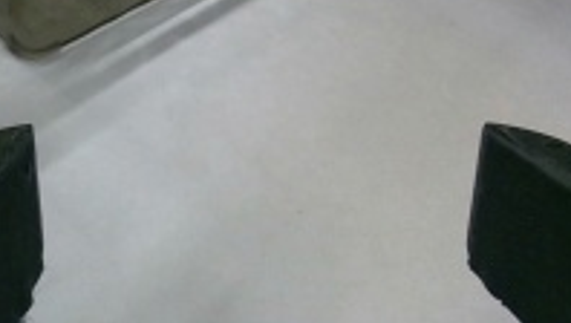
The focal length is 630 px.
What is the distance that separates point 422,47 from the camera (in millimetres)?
268

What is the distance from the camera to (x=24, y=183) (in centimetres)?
8.9

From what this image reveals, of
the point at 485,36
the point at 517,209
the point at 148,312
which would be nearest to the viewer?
the point at 517,209

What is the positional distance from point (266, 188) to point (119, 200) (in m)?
0.047

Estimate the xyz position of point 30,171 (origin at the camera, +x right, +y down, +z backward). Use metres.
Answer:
(-0.039, 0.002, -0.091)

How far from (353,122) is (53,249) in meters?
0.114

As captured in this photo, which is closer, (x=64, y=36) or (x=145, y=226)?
(x=145, y=226)

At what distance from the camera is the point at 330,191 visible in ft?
0.682

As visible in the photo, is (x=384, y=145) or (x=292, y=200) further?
(x=384, y=145)

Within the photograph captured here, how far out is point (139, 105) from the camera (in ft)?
0.685

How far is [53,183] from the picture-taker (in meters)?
0.182

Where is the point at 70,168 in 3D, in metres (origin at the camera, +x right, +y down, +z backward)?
(-0.066, 0.002, -0.187)

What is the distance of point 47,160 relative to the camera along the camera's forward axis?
7.34 inches

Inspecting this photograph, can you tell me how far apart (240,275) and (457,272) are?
0.224 ft

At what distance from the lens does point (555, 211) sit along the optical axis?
86 millimetres

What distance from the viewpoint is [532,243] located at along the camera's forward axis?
9.1 centimetres

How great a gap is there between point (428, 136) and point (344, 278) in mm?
71

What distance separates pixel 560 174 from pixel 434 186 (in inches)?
5.40

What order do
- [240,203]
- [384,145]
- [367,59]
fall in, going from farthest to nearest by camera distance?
1. [367,59]
2. [384,145]
3. [240,203]

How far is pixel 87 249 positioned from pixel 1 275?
0.094 m

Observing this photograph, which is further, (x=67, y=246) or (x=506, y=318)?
(x=506, y=318)

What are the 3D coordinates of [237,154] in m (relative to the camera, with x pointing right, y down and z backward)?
(-0.016, -0.002, -0.207)

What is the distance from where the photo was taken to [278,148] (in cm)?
21.3
